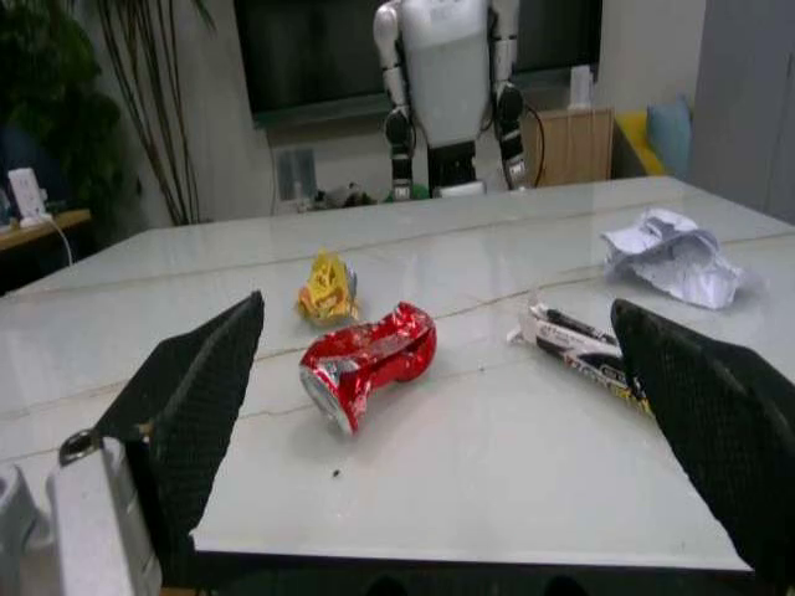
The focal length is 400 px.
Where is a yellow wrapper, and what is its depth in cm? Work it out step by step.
Position in the image: (328, 289)
Opposite edges: (324, 250), (328, 325)
Span in the image = sqrt((328 - 324)^2 + (325 - 250)^2) = 75 px
Real span ≈ 9.4 cm
Depth = focal length * real span / span in the image = 400 * 9.4 / 75 = 50.1 cm
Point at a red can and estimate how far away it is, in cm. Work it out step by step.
Position in the image: (368, 360)
Opposite edges: (315, 404), (421, 310)
Span in the image = sqrt((421 - 315)^2 + (404 - 310)^2) = 142 px
Real span ≈ 11.6 cm
Depth = focal length * real span / span in the image = 400 * 11.6 / 142 = 32.7 cm
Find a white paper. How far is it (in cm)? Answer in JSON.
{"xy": [671, 255], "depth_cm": 43.0}
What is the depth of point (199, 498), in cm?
8.4
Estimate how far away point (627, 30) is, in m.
2.10
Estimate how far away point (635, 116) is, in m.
2.15
